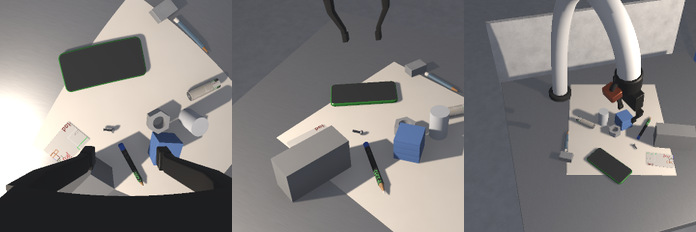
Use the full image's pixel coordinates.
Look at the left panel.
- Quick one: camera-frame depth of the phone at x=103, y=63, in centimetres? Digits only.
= 28.8
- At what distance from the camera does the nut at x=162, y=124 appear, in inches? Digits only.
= 13.0
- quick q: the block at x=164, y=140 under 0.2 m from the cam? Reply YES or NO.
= NO
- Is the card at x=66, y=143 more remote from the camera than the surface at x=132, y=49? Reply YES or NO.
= YES
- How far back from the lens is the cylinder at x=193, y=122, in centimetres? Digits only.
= 28.1
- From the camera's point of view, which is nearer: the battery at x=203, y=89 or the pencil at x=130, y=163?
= battery
